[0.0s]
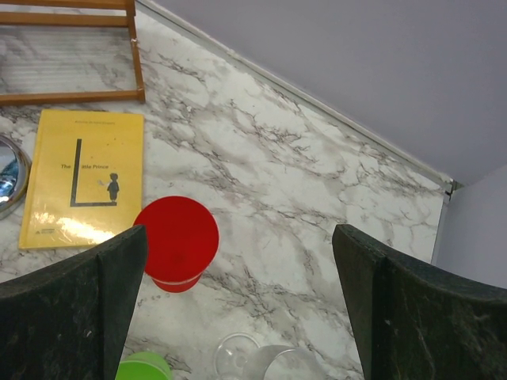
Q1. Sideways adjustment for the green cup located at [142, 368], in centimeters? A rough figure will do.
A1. left: 8 centimeters

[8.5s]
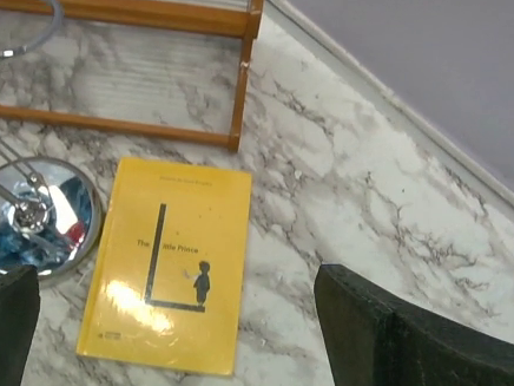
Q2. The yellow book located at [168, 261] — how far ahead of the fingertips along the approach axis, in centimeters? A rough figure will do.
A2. approximately 18 centimeters

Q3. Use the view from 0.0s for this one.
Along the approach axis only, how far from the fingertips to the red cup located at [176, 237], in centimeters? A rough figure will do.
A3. approximately 7 centimeters

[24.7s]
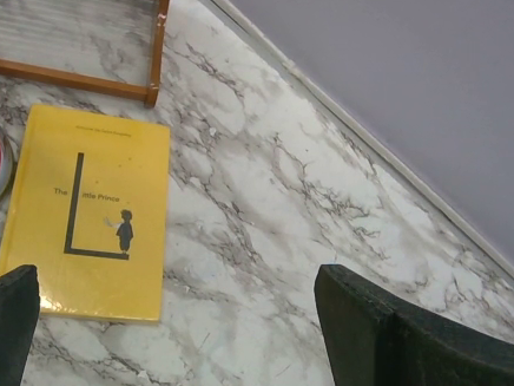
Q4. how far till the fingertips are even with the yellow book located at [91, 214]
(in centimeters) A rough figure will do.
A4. approximately 21 centimeters

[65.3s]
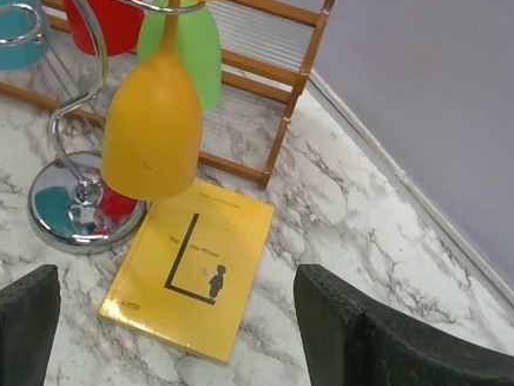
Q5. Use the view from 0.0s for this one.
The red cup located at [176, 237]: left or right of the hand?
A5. left

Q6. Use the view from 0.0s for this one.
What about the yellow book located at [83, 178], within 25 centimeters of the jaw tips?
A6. no

